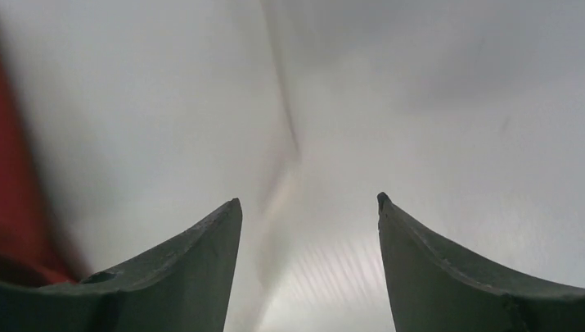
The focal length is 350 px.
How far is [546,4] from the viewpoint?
0.150 metres

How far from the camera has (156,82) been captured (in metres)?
0.229

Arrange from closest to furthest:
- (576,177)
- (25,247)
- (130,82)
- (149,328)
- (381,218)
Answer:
(149,328) → (381,218) → (576,177) → (130,82) → (25,247)

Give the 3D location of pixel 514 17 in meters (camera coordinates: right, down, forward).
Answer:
(0.102, -0.068, 0.156)

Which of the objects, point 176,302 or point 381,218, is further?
point 381,218

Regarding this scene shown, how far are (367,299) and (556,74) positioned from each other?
0.165m

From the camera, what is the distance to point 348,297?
9.07 inches

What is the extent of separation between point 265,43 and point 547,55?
141 mm

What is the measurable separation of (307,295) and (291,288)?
0.012m

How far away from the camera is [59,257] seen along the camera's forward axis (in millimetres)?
313

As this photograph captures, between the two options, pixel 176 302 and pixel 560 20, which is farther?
pixel 560 20

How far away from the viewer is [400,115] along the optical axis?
0.185 meters

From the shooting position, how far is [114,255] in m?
0.290

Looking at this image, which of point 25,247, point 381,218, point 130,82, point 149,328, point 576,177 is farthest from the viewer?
point 25,247

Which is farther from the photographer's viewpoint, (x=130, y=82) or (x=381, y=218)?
(x=130, y=82)

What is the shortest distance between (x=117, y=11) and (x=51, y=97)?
0.088 metres

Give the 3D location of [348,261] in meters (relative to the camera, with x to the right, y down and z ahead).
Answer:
(0.036, 0.061, 0.222)

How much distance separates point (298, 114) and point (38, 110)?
201 millimetres

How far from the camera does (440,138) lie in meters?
0.181

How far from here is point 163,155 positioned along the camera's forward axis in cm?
24.4

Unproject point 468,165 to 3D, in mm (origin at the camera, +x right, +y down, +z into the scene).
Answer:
(93, 0, 181)

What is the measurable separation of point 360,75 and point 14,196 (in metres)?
0.258

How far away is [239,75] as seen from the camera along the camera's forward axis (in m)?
0.208
